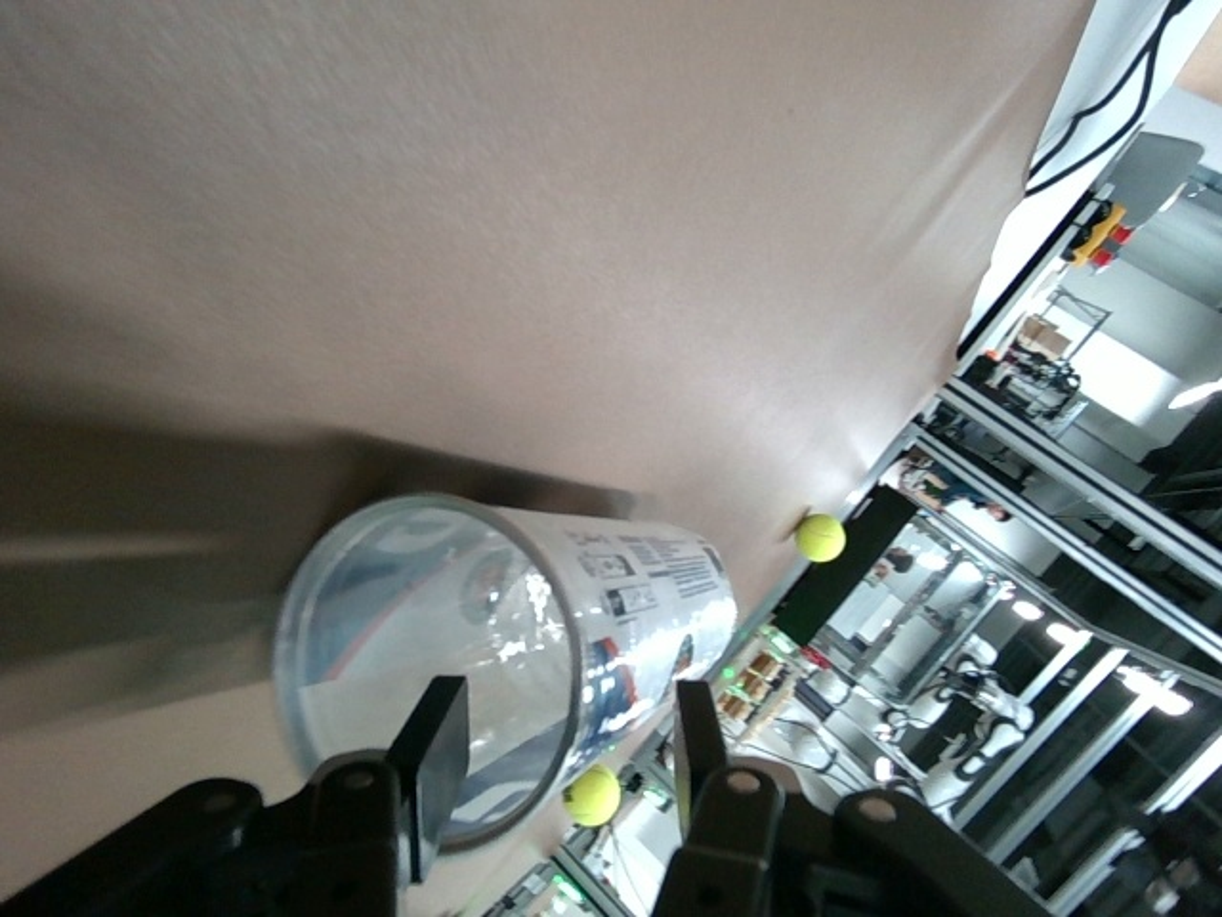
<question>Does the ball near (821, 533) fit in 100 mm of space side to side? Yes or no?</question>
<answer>yes</answer>
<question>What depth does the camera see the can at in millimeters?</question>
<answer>158</answer>
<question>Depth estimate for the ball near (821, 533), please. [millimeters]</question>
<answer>1011</answer>
